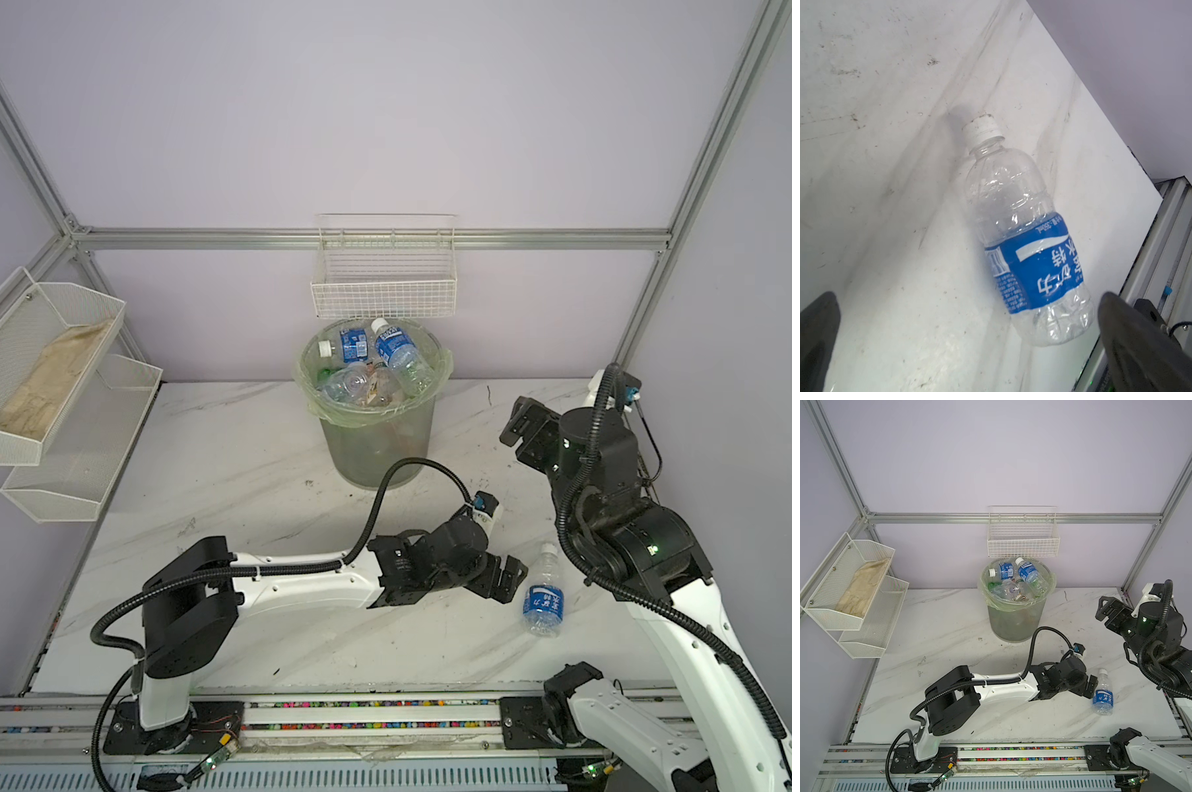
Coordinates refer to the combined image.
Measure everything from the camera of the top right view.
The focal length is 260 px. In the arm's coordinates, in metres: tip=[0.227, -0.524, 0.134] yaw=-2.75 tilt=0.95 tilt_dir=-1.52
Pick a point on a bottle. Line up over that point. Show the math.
Bottle: at (1023, 238)
Spot straight below the gripper: (902, 295)
Offset right in the picture ~ 0.070 m
Offset up in the picture ~ 0.035 m
Picture right, in the arm's axes = (cos(yaw), sin(yaw)) = (cos(-2.75), sin(-2.75)) = (-0.924, -0.382)
Picture up, in the arm's axes = (-sin(yaw), cos(yaw)) = (0.382, -0.924)
Move = offset right * picture right + offset up * picture up = 0.070 * (-0.924, -0.382) + 0.035 * (0.382, -0.924) = (-0.051, -0.059) m
Target = tip + move = (0.227, -0.524) + (-0.051, -0.059) = (0.176, -0.583) m
Length of the move = sqrt((-0.051)**2 + (-0.059)**2) = 0.078 m
Lined up before the move (within 0.02 m)? 0.078 >= 0.02, so no
